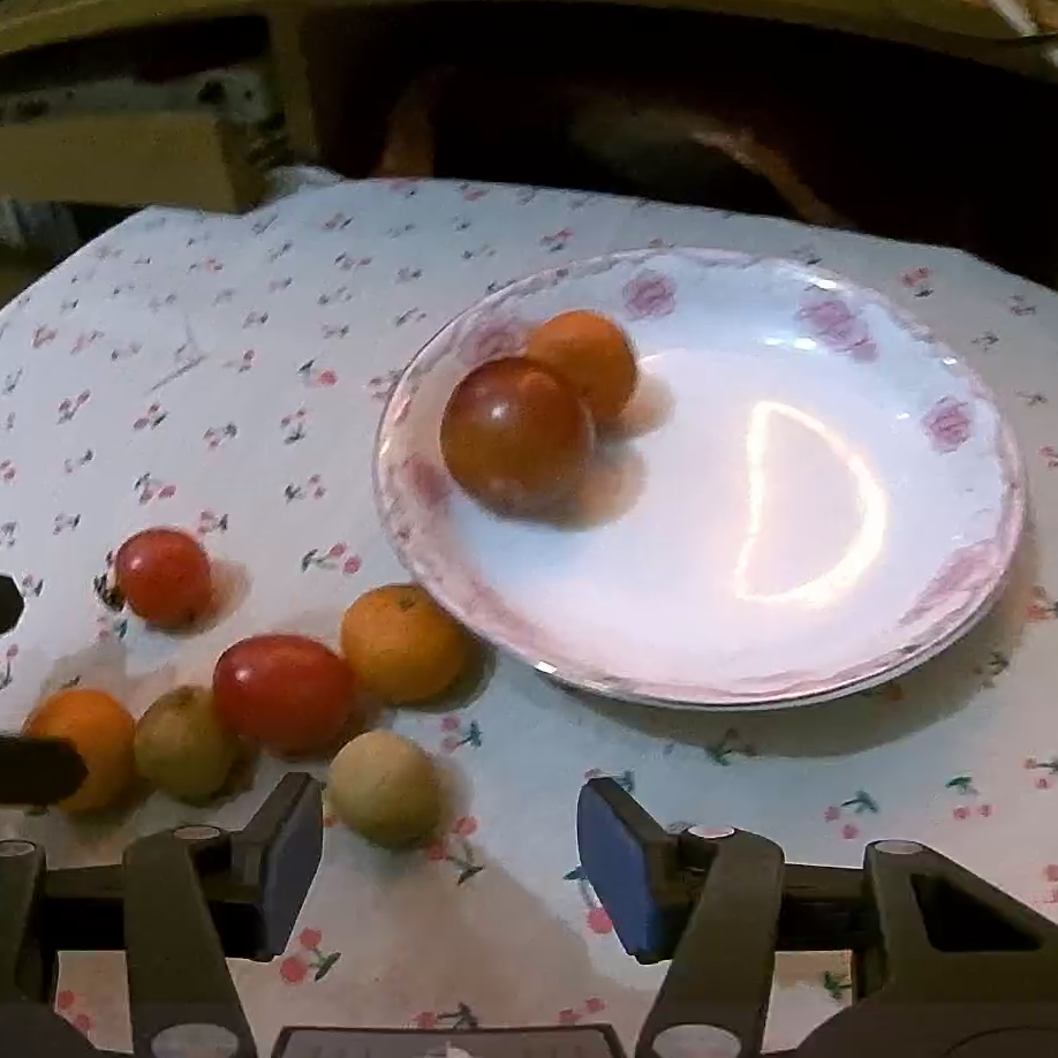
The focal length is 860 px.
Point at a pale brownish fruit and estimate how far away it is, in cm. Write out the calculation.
Pixel: (382, 787)
Edge pixels: (335, 757), (441, 824)
Size in the image = √((441 − 335)² + (824 − 757)²) = 125 px
True size ≈ 2.9 cm
Depth = focal length × true size / size in the image = 860 × 2.9 / 125 = 20.0 cm
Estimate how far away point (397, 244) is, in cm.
37.2
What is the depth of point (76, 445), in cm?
30.9
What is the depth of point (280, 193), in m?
0.427
